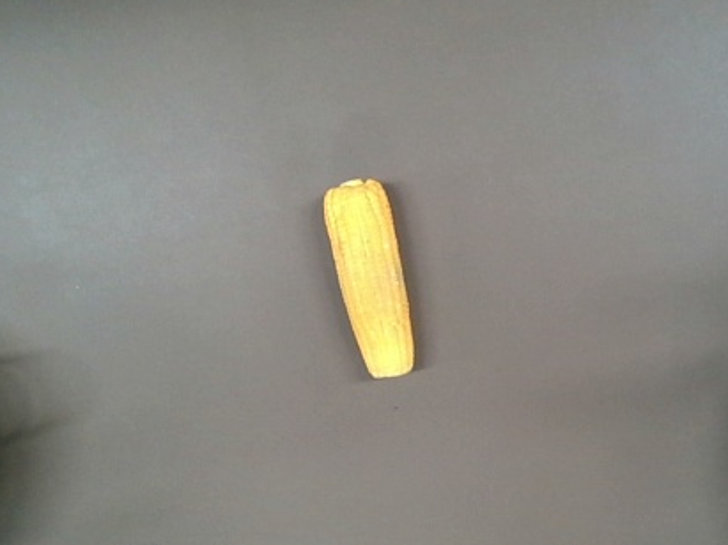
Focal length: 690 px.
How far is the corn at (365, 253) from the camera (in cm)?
53.5
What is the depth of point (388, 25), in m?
0.529
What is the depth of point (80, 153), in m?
0.549
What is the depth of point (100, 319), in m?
0.571
